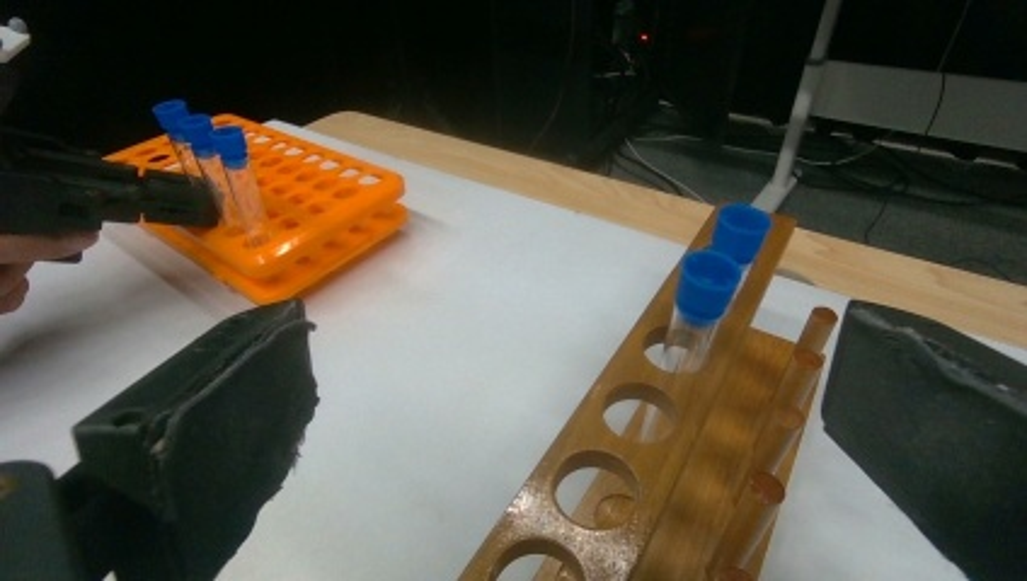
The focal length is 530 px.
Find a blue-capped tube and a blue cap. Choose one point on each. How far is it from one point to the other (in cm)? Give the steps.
Blue-capped tube: at (226, 136), depth: about 26.9 cm
Blue cap: at (742, 221), depth: about 16.8 cm
Gap in the image plane: about 22.8 cm
Depth gap = 26.9 - 16.8 = 10.1 cm
Distance = sqrt(gap in the image plane^2 + depth gap^2) = sqrt(22.8^2 + 10.1^2) = 24.9 cm
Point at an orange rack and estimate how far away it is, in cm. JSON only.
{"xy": [337, 211], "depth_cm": 33.7}
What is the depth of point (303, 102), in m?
1.343
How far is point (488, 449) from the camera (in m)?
0.250
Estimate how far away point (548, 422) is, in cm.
26.0
